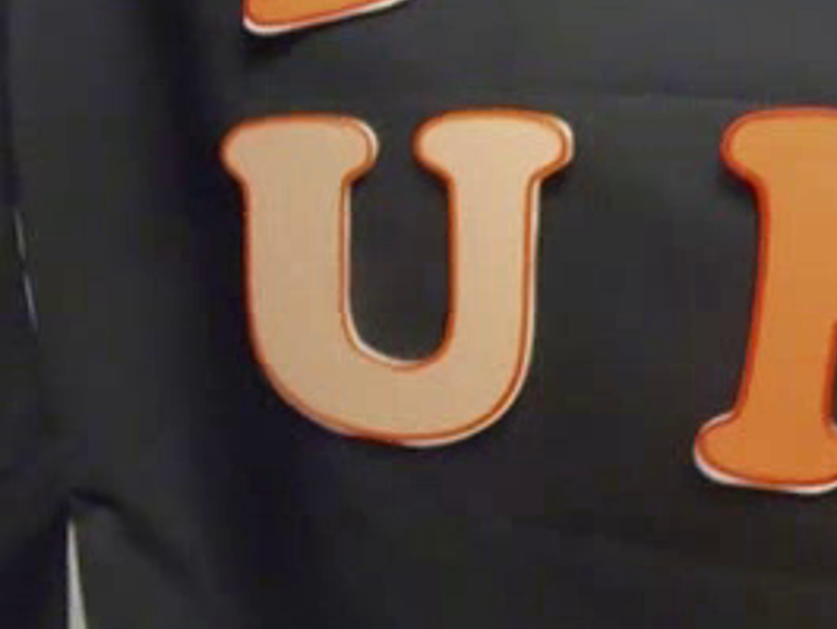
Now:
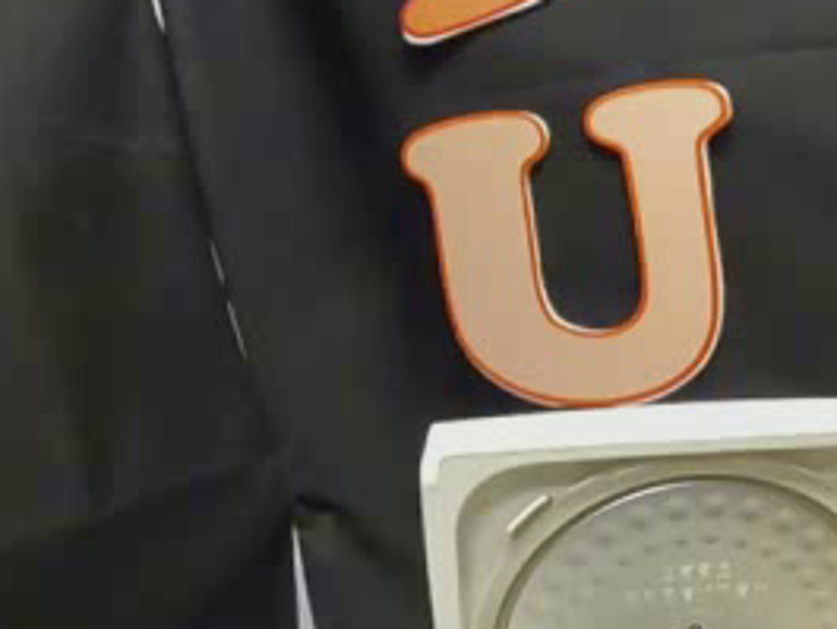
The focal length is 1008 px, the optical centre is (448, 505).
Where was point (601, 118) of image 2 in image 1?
[435, 140]
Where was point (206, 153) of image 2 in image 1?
[23, 120]
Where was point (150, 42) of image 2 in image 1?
out of view
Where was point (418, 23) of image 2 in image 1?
[262, 10]
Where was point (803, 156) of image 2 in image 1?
[641, 211]
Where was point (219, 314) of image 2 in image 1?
[11, 295]
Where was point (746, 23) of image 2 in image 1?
[608, 59]
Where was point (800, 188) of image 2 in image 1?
[632, 244]
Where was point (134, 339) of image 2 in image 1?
out of view
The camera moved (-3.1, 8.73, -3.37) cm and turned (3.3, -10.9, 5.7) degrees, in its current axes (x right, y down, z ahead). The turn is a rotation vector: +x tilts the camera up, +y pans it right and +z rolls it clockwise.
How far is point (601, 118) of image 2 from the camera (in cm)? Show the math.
Same point in image 1: (435, 140)
Lens distortion: too large to triangulate
Estimated depth ≈ 84.0 cm
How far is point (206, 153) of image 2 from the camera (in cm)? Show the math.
Same point in image 1: (23, 120)
Lens distortion: too large to triangulate
Estimated depth ≈ 109.6 cm
